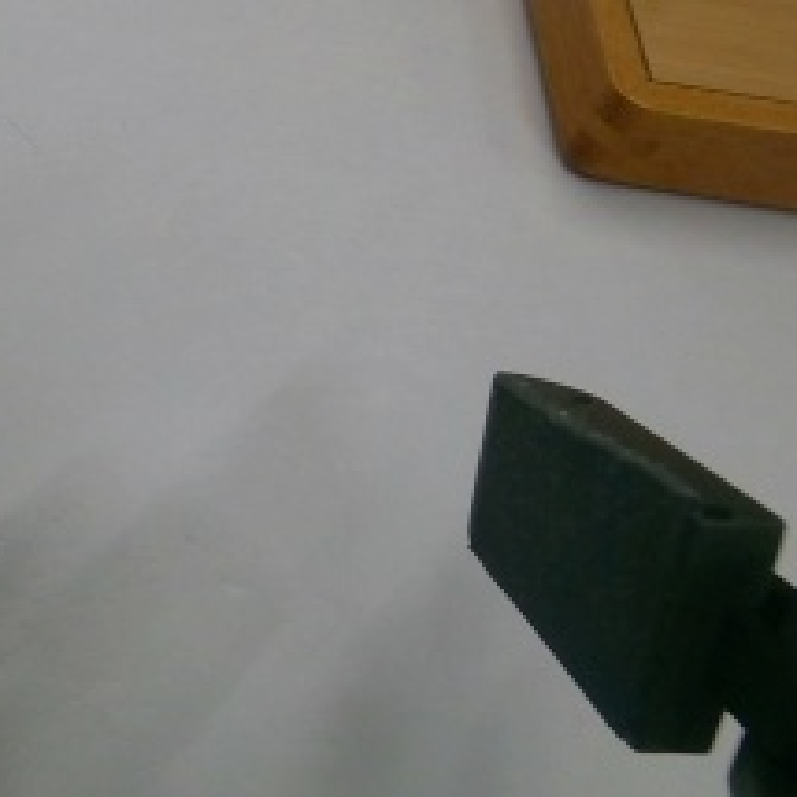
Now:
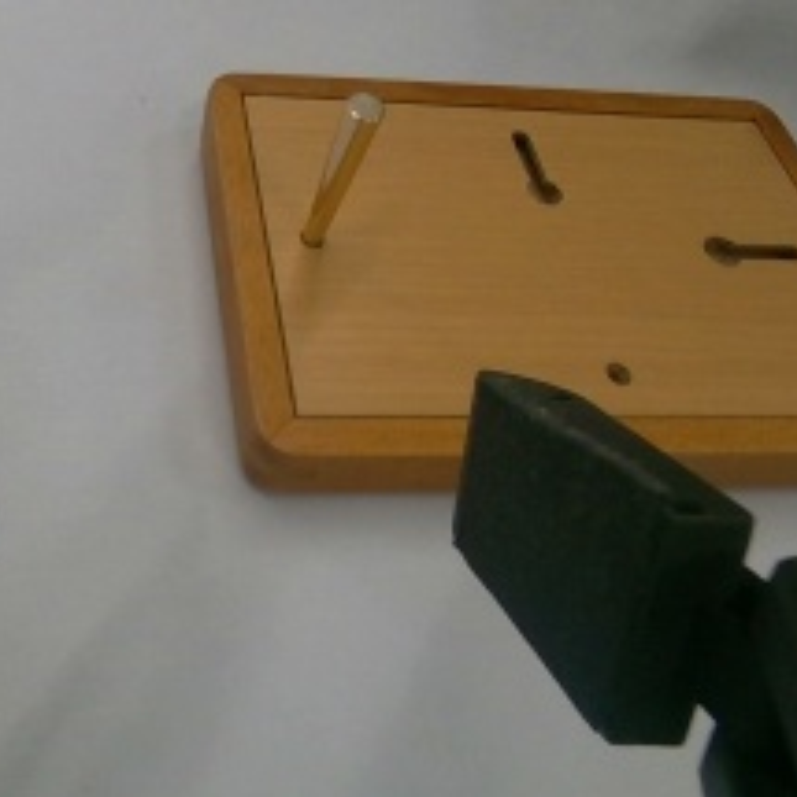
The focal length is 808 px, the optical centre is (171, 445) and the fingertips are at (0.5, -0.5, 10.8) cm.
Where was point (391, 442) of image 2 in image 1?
[750, 118]
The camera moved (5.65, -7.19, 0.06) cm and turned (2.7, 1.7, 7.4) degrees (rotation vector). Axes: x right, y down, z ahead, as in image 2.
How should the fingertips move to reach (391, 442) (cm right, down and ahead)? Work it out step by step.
In image 1: (750, 118)
Lens distortion: small
With the camera's turn undone = (750, 118) rotated by (-2.7, -1.7, -7.4) degrees = (662, 100)
Disparity in y = 100 - 442 = -342 px
Pixels from centre = 100 - 445 = -345 px
Depth = (focal length * move down - pixels from centre * move ahead) / disparity = (808 * (-7.19) - (-345) * 0.06) / (-342) = (-5809.52 - (-20.7)) / (-342) = -5788.82 / (-342) = 16.9 cm
Right of the camera = (x - centre x) * depth / focal length = (391 - 171) * 16.9 / 808 = 4.6 cm
Down from the camera = (y - centre y) * depth / focal length = (442 - 445) * 16.9 / 808 = -0.1 cm
Offset = (right, down, depth) - fingertips = (4.6, -0.1, 16.9) - (0.5, -0.5, 10.8) = (4.1, 0.4, 6.1) cm
If I closed now, would that point be between the fingertips? no
